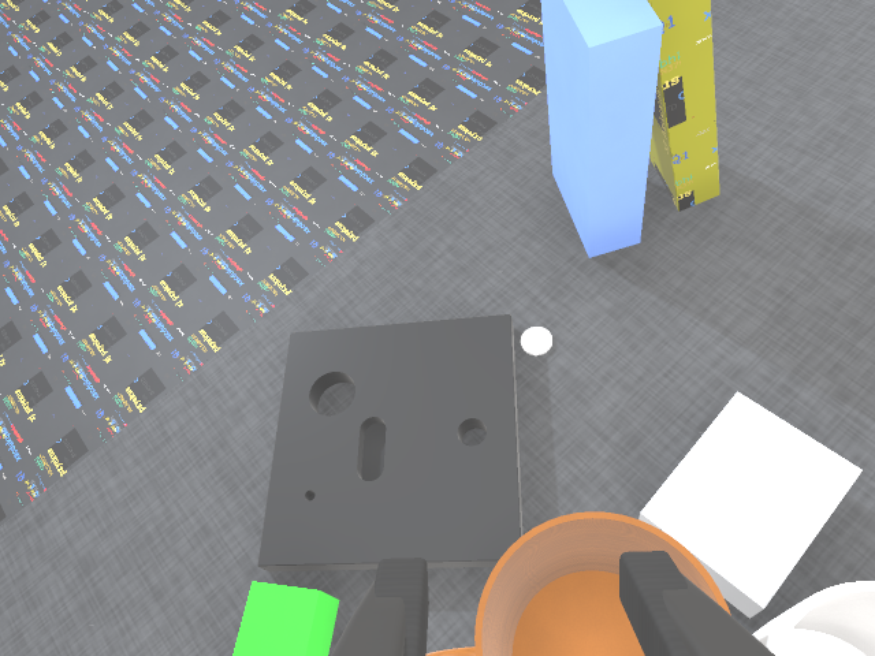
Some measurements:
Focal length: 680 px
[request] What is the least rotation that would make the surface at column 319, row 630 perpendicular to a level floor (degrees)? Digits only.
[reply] 0
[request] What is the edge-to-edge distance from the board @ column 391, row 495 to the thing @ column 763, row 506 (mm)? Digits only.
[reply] 58
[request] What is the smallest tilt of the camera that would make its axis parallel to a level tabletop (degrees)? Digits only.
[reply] 58
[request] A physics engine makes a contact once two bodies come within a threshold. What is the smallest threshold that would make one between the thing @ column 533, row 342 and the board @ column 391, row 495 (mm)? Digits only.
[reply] 4
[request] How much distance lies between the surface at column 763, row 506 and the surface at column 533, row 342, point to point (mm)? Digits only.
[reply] 153
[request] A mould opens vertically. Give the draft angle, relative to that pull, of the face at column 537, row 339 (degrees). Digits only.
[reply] 90
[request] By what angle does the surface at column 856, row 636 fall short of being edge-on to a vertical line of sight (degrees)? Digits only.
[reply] 2
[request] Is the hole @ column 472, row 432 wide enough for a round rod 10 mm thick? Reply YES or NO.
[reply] YES
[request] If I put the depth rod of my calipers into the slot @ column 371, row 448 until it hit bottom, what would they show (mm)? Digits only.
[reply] 9
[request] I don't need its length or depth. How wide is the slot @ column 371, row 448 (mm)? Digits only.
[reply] 15
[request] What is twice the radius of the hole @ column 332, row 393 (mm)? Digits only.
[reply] 29
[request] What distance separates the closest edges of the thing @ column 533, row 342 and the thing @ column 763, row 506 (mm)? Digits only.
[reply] 100
